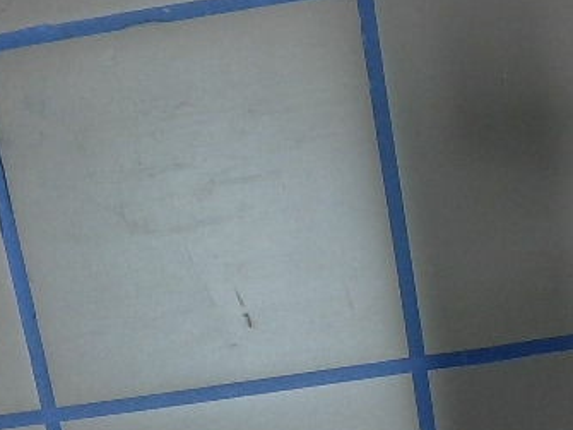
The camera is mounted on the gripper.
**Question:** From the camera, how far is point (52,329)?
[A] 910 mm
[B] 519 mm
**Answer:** [B] 519 mm

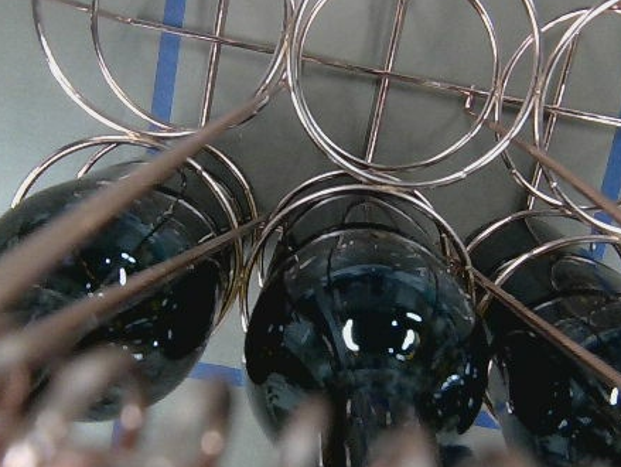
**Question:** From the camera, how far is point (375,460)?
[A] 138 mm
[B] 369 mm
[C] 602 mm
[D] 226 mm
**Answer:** [A] 138 mm

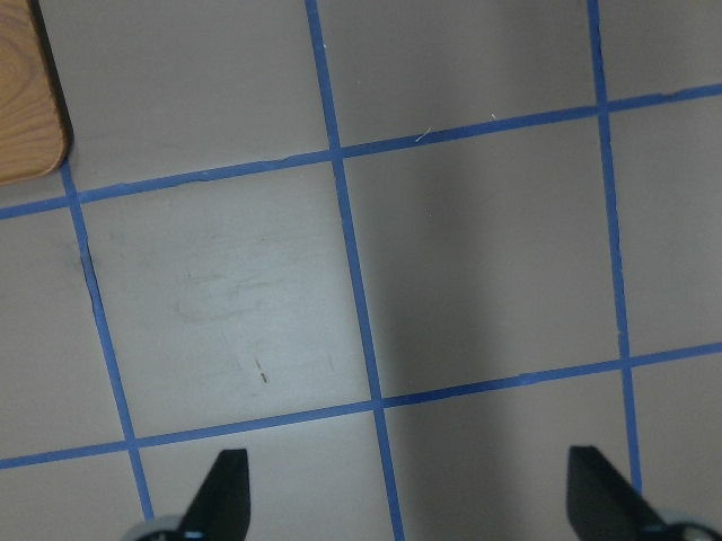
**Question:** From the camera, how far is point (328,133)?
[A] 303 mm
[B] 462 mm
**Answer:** [B] 462 mm

